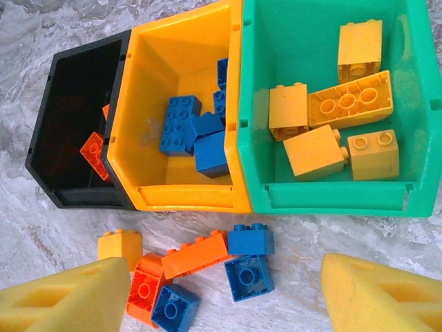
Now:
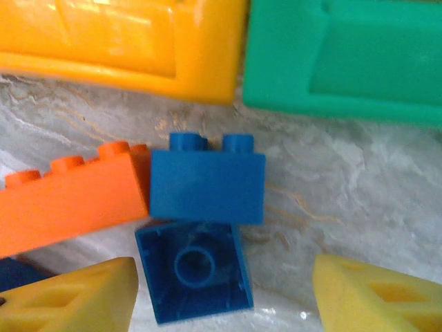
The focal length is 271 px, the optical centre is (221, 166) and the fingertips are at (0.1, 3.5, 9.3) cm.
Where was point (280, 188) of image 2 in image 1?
[284, 245]
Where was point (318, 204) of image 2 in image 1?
[301, 251]
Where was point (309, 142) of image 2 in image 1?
[293, 223]
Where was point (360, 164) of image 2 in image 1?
[317, 231]
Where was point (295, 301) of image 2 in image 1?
[298, 300]
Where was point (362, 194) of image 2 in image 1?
[320, 244]
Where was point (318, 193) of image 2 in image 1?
[300, 246]
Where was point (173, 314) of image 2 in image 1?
[240, 297]
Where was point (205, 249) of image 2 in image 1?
[250, 269]
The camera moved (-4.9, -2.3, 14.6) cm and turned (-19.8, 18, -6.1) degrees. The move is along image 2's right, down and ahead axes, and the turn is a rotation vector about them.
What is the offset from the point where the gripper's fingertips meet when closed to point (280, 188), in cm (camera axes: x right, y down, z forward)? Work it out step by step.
Match in image 1: (284, 245)
Lens distortion: small
With the camera's turn undone = (284, 245) rotated by (19.8, -18, 6.1) degrees = (193, 149)
Parallax in x = 193 − 280 = -87 px
Pixels from centre = 193 − 221 = -28 px
Depth = (focal length × move right − pixels from centre × move ahead) ÷ parallax = (271 × (-4.9) − (-28) × 14.6) ÷ (-87) = (-1327.9 − (-408.8)) ÷ (-87) = -919.1 ÷ (-87) = 10.6 cm
Right of the camera = (x − centre x) × depth ÷ focal length = (280 − 221) × 10.6 ÷ 271 = 2.3 cm
Down from the camera = (y − centre y) × depth ÷ focal length = (188 − 166) × 10.6 ÷ 271 = 0.9 cm
From the fingertips = (right, down, depth) − fingertips = (2.3, 0.9, 10.6) − (0.1, 3.5, 9.3) = (2.2, -2.6, 1.3) cm
If I closed now, would that point be between the fingertips? no
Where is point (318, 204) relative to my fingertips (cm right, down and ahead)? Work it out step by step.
Match in image 1: (301, 251)
Lens distortion: small
With the camera's turn undone = (301, 251) rotated by (19.8, -18, 6.1) degrees = (208, 156)
Parallax in x = 208 − 318 = -110 px
Pixels from centre = 208 − 221 = -13 px
Depth = (focal length × move right − pixels from centre × move ahead) ÷ parallax = (271 × (-4.9) − (-13) × 14.6) ÷ (-110) = (-1327.9 − (-189.8)) ÷ (-110) = -1138.1 ÷ (-110) = 10.3 cm
Right of the camera = (x − centre x) × depth ÷ focal length = (318 − 221) × 10.3 ÷ 271 = 3.7 cm
Down from the camera = (y − centre y) × depth ÷ focal length = (204 − 166) × 10.3 ÷ 271 = 1.4 cm
From the fingertips = (right, down, depth) − fingertips = (3.7, 1.4, 10.3) − (0.1, 3.5, 9.3) = (3.6, -2.1, 1.0) cm
If I closed now, would that point be between the fingertips? no
